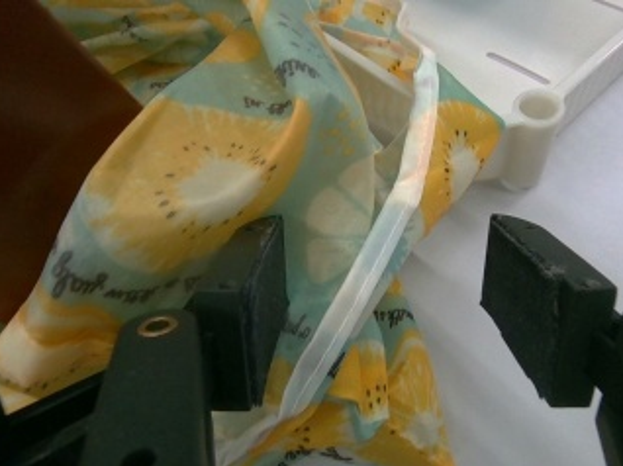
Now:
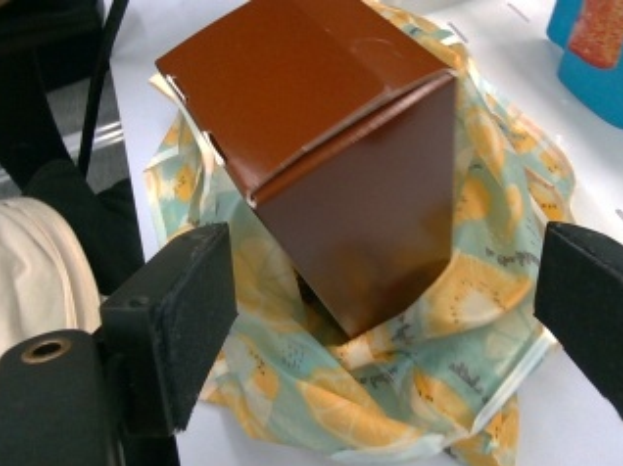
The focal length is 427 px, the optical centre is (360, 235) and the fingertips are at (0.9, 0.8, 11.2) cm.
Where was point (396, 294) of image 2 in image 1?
[46, 205]
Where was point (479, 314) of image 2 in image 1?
[219, 189]
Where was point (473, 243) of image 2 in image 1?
[210, 92]
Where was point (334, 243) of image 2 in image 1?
out of view
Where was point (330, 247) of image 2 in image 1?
out of view
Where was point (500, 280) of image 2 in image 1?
[269, 133]
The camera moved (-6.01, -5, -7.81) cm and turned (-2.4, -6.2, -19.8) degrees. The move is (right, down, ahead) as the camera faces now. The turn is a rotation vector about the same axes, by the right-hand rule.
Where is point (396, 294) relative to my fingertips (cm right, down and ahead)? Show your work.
In image 1: (46, 205)
Lens distortion: small
Without the rotation = (46, 205) rotated by (2.4, 6.2, 19.8) degrees = (138, 99)
Disparity in x = 138 − 396 = -258 px
Pixels from centre = 138 − 360 = -222 px
Depth = (focal length × move right − pixels from centre × move ahead) / disparity = (427 × (-6.01) − (-222) × (-7.81)) / (-258) = (-2566.27 − 1733.82) / (-258) = -4300.09 / (-258) = 16.7 cm
Right of the camera = (x − centre x) × depth / focal length = (396 − 360) × 16.7 / 427 = 1.4 cm
Down from the camera = (y − centre y) × depth / focal length = (294 − 235) × 16.7 / 427 = 2.3 cm
From the fingertips = (right, down, depth) − fingertips = (1.4, 2.3, 16.7) − (0.9, 0.8, 11.2) = (0.5, 1.5, 5.5) cm
Is that point where the fingertips would close? no
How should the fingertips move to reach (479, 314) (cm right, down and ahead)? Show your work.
In image 1: (219, 189)
Lens distortion: small
Without the rotation = (219, 189) rotated by (2.4, 6.2, 19.8) degrees = (293, 136)
Disparity in x = 293 − 479 = -186 px
Pixels from centre = 293 − 360 = -67 px
Depth = (focal length × move right − pixels from centre × move ahead) / disparity = (427 × (-6.01) − (-67) × (-7.81)) / (-186) = (-2566.27 − 523.27) / (-186) = -3089.54 / (-186) = 16.6 cm
Right of the camera = (x − centre x) × depth / focal length = (479 − 360) × 16.6 / 427 = 4.6 cm
Down from the camera = (y − centre y) × depth / focal length = (314 − 235) × 16.6 / 427 = 3.1 cm
From the fingertips = (right, down, depth) − fingertips = (4.6, 3.1, 16.6) − (0.9, 0.8, 11.2) = (3.7, 2.3, 5.4) cm
Is that point where the fingertips would close? no
